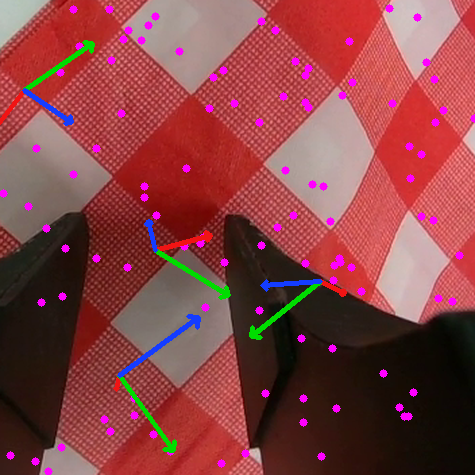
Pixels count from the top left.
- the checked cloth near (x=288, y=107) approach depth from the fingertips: 0.029m
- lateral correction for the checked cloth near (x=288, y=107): right
